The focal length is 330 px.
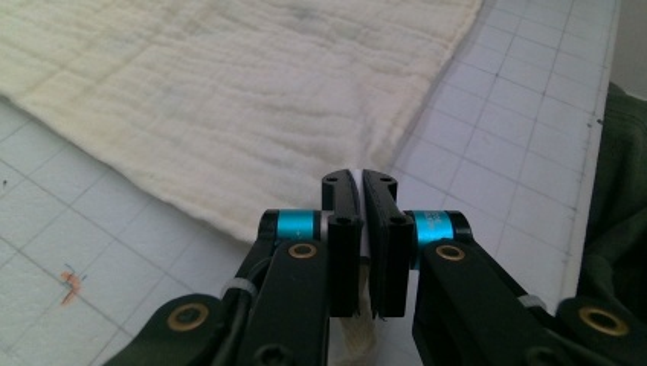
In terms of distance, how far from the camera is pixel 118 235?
117mm

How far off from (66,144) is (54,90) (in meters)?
0.035

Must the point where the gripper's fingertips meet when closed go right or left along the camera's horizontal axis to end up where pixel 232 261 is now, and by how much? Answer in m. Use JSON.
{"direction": "left", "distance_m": 0.041}

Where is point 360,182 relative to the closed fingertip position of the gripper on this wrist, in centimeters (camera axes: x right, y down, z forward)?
(0.2, -0.8, -1.0)

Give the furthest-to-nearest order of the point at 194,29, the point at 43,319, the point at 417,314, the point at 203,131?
the point at 194,29, the point at 203,131, the point at 43,319, the point at 417,314

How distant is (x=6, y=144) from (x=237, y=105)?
3.68 inches

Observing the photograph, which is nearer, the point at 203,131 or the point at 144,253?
the point at 144,253

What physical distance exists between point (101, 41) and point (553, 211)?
224mm

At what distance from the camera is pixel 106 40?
6.66 inches

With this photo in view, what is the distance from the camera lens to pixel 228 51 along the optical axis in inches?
6.62

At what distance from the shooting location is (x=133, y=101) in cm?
14.8

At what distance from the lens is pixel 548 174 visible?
0.139 meters

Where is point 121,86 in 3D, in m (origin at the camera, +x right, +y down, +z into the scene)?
(-0.094, -0.045, 0.153)

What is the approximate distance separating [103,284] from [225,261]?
4.0 centimetres

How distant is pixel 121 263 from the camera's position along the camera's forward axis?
11.2 cm

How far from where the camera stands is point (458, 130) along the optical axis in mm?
149

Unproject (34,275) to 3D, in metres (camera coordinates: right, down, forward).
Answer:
(-0.096, 0.030, 0.109)

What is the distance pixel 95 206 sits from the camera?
4.80 inches

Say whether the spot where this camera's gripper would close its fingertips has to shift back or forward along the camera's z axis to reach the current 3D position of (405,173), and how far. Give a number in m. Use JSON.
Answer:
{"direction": "forward", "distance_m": 0.022}

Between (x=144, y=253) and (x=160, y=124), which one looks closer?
(x=144, y=253)

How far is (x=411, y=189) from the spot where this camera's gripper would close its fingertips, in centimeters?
3.2

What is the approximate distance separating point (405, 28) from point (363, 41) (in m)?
0.028

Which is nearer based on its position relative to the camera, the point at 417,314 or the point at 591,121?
the point at 417,314

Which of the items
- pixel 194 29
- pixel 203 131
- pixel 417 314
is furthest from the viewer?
pixel 194 29

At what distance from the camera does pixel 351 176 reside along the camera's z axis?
4.12 inches

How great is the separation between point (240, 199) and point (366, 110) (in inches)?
2.75

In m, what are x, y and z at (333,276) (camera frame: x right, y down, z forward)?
(0.002, 0.022, 0.079)
